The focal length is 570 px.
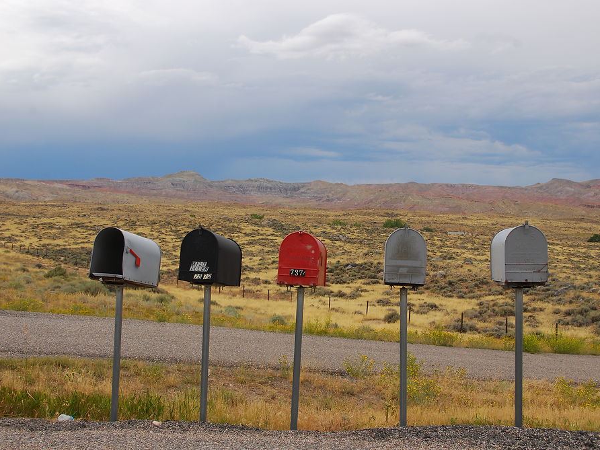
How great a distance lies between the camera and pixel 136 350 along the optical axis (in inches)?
428

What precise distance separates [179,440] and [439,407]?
3.93 meters

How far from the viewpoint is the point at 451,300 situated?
27455mm

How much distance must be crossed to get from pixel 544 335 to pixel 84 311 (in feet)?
44.4

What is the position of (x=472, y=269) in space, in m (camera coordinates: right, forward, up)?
(11.16, 36.31, -2.88)

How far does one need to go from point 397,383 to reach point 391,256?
13.4 ft

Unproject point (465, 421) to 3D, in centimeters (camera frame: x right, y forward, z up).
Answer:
(182, 615, -215)

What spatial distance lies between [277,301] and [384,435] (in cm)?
2073

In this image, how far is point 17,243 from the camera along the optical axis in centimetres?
4365

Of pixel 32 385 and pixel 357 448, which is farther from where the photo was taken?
pixel 32 385

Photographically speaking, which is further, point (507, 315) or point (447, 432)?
point (507, 315)

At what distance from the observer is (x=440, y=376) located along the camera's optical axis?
33.1 ft

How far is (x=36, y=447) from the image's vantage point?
14.5ft

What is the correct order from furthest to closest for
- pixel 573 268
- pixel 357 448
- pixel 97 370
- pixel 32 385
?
pixel 573 268 → pixel 97 370 → pixel 32 385 → pixel 357 448

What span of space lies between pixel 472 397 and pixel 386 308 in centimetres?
1620

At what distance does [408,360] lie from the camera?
31.1 ft

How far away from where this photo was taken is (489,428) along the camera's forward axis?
504cm

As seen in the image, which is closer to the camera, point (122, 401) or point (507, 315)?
point (122, 401)

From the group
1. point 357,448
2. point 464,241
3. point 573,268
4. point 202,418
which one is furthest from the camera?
point 464,241

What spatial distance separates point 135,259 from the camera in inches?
229

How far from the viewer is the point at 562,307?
954 inches

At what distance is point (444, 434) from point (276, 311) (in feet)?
57.9

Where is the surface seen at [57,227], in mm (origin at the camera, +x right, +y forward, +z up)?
(-24591, 57979, -212)
